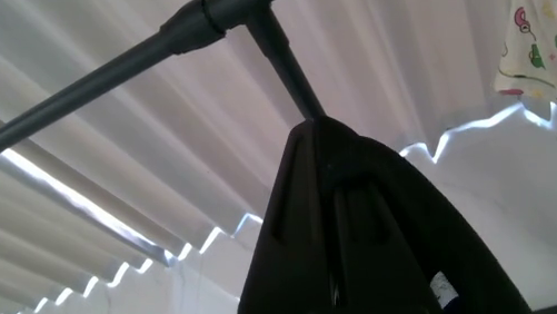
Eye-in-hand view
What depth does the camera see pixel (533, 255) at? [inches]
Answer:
40.6in
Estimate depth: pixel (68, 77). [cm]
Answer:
94.7cm
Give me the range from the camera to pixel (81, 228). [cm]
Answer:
140.7cm
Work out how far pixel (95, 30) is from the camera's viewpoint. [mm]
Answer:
858mm
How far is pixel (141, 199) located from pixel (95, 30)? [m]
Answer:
0.679m
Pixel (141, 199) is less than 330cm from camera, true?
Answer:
Yes
